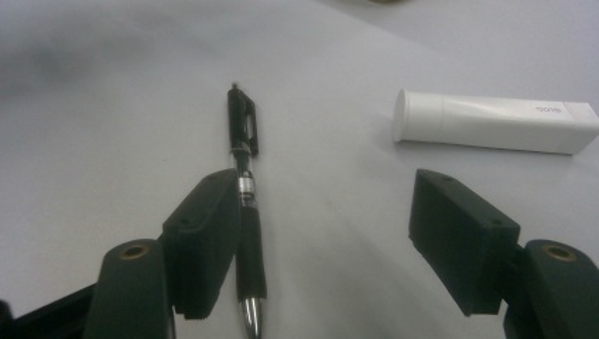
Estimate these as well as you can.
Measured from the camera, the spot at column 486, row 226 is 65 mm away.
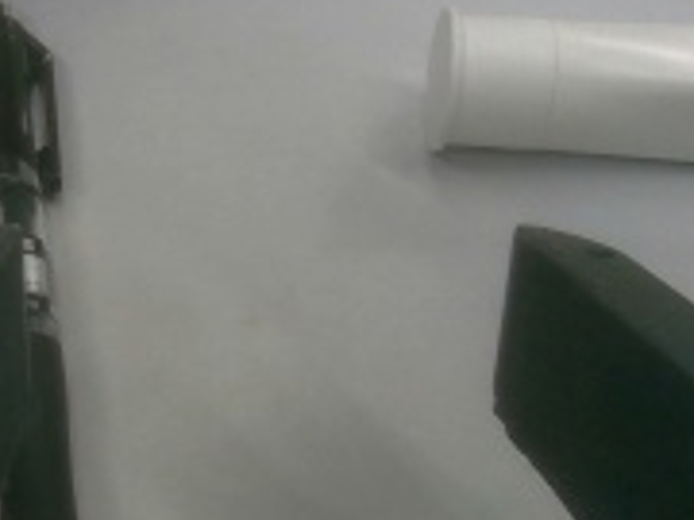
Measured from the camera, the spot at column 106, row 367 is 137 mm away.
